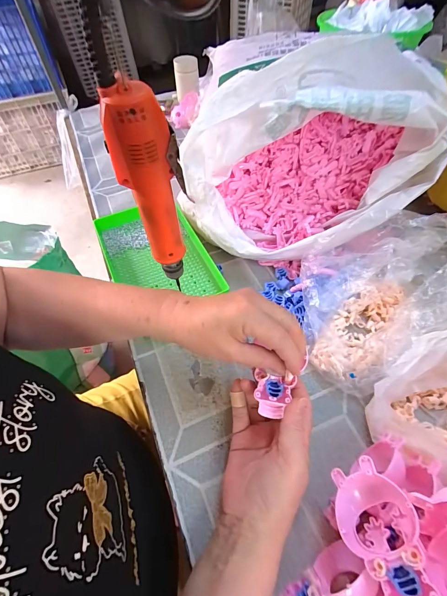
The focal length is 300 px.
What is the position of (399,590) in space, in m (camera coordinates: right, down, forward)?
(0.123, 0.204, 0.215)

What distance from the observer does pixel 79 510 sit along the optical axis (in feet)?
0.614

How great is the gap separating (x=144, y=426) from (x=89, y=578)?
0.307 metres

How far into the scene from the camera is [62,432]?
8.04 inches

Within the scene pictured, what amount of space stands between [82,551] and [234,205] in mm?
460

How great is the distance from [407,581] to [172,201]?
0.336m

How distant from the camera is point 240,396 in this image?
12.91 inches

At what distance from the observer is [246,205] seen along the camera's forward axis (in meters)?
0.498

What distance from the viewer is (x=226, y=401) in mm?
367

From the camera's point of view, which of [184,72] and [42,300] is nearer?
[42,300]

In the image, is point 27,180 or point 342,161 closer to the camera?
point 342,161

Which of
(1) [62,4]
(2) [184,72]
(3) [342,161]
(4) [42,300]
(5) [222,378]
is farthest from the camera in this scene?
(1) [62,4]

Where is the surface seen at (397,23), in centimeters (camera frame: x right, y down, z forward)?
(49.1, -77.7, 82.2)

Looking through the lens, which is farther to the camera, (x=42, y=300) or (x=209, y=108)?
(x=209, y=108)

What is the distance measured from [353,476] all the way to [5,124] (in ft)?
7.763

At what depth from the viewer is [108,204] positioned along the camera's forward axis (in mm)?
618

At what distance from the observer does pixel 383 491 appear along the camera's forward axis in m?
0.262

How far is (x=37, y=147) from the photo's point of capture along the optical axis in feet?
6.264

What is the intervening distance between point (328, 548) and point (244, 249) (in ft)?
1.131

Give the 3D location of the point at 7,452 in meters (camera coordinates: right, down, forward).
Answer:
(-0.121, 0.086, 0.166)

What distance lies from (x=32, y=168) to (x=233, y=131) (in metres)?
2.137

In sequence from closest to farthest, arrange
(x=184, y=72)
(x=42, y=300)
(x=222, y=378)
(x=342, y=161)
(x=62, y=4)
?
1. (x=42, y=300)
2. (x=222, y=378)
3. (x=342, y=161)
4. (x=184, y=72)
5. (x=62, y=4)

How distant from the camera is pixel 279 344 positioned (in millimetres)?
268
